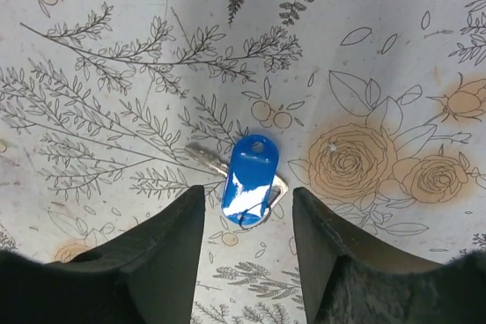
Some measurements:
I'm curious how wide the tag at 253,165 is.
About 0.8 in.

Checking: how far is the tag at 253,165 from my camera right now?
About 6.3 in.

